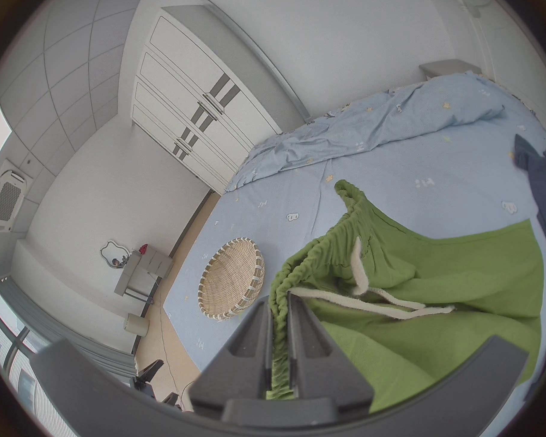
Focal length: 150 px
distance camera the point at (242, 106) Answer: 1.058 m
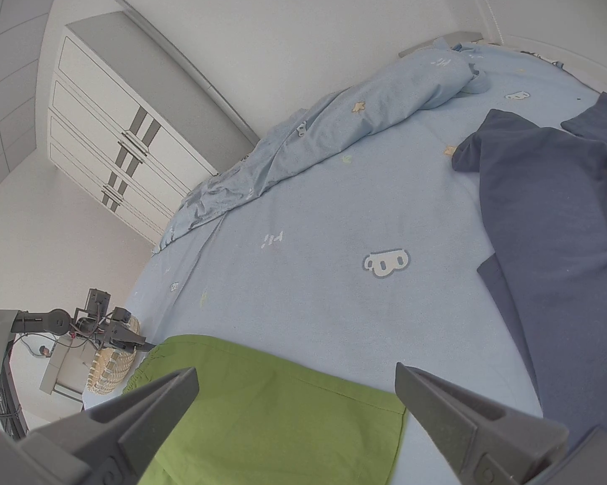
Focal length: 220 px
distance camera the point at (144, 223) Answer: 1.901 m
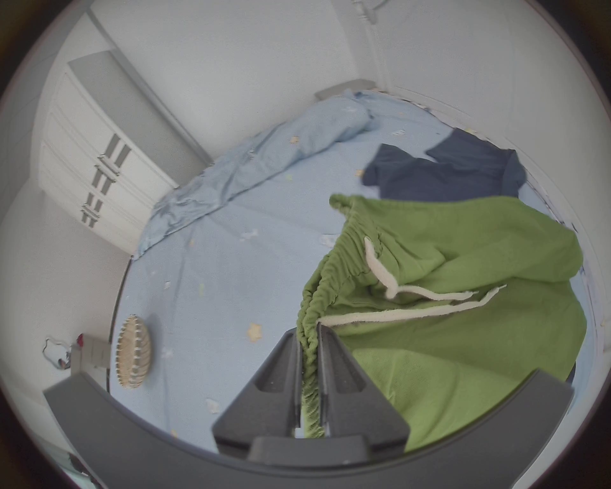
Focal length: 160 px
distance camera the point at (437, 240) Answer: 0.184 m
